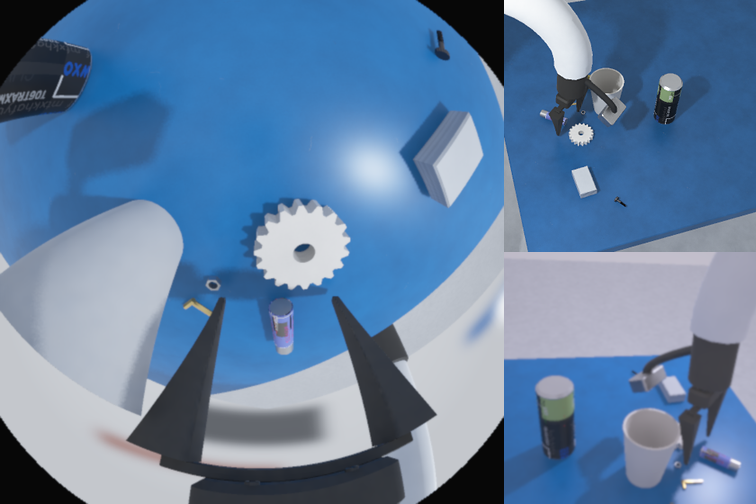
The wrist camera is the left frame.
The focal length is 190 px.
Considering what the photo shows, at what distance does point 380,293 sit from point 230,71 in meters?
0.194

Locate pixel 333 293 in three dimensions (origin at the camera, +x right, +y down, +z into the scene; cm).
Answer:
(6.5, 3.4, 13.8)

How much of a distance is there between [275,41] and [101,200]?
0.147m

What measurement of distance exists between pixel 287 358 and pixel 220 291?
0.137 metres

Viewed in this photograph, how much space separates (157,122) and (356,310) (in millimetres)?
207

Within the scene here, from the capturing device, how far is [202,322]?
0.538 feet

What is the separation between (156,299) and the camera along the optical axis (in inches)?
2.77

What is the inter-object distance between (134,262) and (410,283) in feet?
0.690

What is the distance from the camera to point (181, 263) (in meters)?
0.127

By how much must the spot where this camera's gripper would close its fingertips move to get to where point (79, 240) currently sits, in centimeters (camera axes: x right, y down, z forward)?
(-8.3, -3.9, -8.3)

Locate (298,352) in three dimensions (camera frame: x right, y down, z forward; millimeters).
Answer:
(54, 117, 192)

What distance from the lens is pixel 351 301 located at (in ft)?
0.468

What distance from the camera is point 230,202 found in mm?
101

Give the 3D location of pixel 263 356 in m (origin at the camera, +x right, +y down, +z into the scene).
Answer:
(0.013, 0.123, 0.198)

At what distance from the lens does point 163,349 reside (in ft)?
0.687

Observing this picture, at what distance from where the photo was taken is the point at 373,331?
0.173 m

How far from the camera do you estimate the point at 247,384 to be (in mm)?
265

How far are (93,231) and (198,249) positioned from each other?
7.1 cm

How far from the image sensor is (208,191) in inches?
3.87
